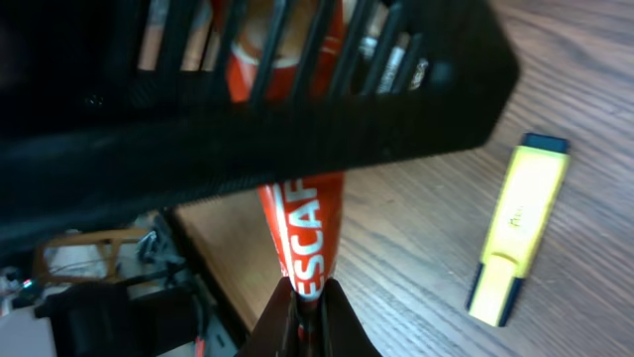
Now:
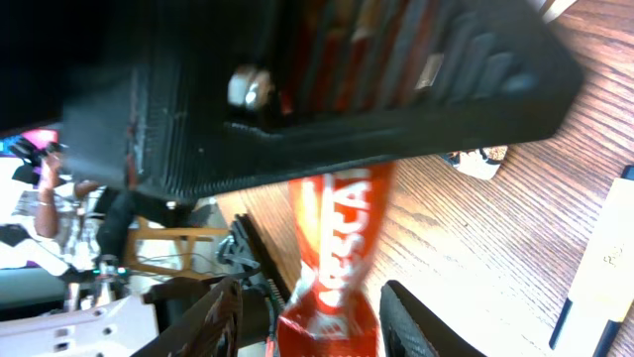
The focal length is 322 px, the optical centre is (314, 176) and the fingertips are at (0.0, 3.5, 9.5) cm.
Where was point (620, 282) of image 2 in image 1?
[523, 240]
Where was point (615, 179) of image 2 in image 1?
[517, 147]
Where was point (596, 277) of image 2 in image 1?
[504, 238]
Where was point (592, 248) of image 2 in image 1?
[501, 212]
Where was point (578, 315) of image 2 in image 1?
[489, 276]
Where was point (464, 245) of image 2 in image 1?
[388, 221]
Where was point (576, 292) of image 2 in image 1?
[487, 254]
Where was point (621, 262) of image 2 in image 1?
[523, 222]
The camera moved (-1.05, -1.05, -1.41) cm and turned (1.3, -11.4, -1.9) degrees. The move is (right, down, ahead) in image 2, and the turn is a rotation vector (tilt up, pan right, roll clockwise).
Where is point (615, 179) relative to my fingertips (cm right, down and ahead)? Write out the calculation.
In image 1: (517, 147)
Lens distortion: small
With the camera's turn undone = (517, 147) rotated by (-1.3, 11.4, 1.9) degrees = (621, 159)
Disparity in y = 159 - 179 = -20 px
Pixels from centre = 159 - 176 = -17 px
Depth = (focal length × move down - pixels from centre × move ahead) / disparity = (322 × (-1.05) - (-17) × (-1.41)) / (-20) = (-338.1 - 23.97) / (-20) = -362.07 / (-20) = 18.1 cm
Right of the camera ≈ 17.2 cm
Down from the camera ≈ 0.2 cm
Offset = (right, down, depth) - fingertips = (17.2, 0.2, 18.1) - (0.0, 3.5, 9.5) = (17.2, -3.3, 8.6) cm
Between the fingers? no
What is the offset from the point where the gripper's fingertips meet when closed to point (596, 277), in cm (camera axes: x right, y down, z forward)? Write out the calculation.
In image 1: (504, 238)
Lens distortion: small, but there's too little parallax to triangulate reliably
Depth ≈ 17.7 cm
Right of the camera ≈ 15.7 cm
Down from the camera ≈ 5.6 cm
Offset = (right, down, depth) - fingertips = (15.7, 5.6, 17.7) - (0.0, 3.5, 9.5) = (15.7, 2.1, 8.2) cm
Between the fingers? no
